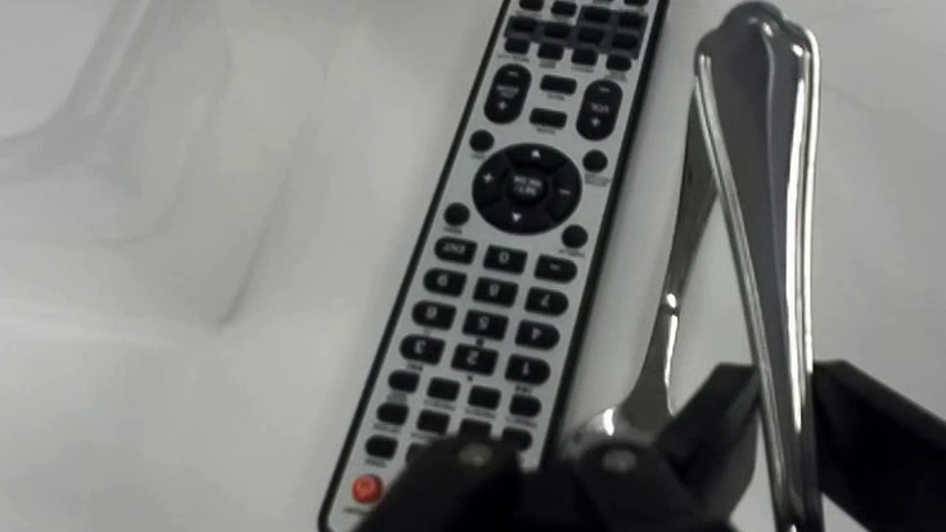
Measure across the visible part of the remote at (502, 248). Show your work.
Physical size ~ 4.9 cm
Opposite edges: (425, 221), (594, 281)
Size in pixels = sqrt((594 - 425)**2 + (281 - 221)**2) = 179 px
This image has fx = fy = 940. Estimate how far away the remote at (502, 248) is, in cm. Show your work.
Depth = focal length * physical size / size in pixels = 940 * 4.9 / 179 = 25.7 cm
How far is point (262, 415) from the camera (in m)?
0.249
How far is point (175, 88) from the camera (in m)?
0.196
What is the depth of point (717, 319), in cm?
26.4
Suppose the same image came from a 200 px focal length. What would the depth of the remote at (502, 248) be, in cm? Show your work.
Depth = focal length * physical size / size in pixels = 200 * 4.9 / 179 = 5.5 cm
